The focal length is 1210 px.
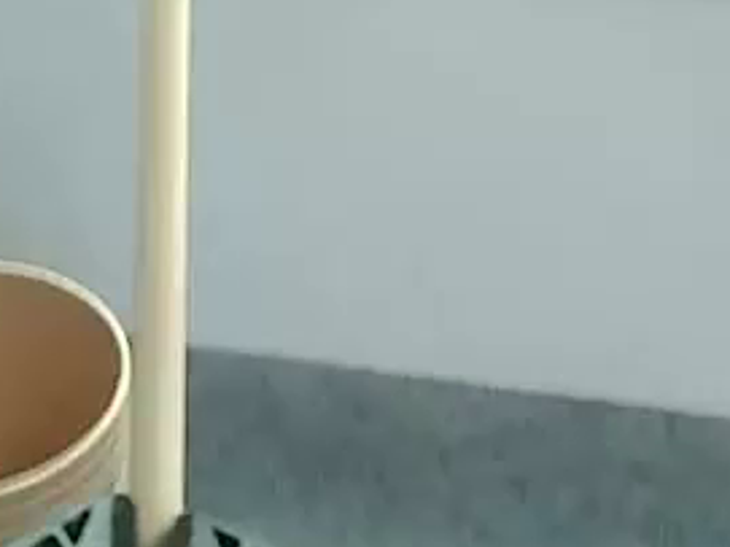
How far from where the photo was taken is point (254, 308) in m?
0.541

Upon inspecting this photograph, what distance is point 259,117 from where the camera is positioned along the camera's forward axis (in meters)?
0.486

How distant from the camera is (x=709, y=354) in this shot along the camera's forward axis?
1.771ft

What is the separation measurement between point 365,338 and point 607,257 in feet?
0.364

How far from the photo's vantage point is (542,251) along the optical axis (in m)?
0.515

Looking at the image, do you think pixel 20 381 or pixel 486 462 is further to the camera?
pixel 486 462

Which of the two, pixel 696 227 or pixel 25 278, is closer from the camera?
pixel 25 278

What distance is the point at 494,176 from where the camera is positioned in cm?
49.5

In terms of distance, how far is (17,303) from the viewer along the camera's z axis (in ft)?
0.945

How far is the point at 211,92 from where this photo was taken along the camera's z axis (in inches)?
18.90

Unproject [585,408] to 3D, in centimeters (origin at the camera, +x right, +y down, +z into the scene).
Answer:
(9.7, 6.0, 54.9)

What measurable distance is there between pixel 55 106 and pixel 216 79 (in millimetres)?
70

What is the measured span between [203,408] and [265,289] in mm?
59

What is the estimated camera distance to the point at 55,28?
0.468 meters

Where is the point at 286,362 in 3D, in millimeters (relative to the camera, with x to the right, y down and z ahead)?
(-36, 41, 557)

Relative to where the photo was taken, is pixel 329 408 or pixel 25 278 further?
pixel 329 408

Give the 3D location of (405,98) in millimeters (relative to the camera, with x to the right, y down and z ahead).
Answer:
(15, -68, 477)

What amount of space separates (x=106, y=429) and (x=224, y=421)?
276mm

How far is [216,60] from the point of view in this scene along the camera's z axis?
472 millimetres

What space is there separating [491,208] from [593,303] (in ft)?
0.212

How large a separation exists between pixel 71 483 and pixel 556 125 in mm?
288
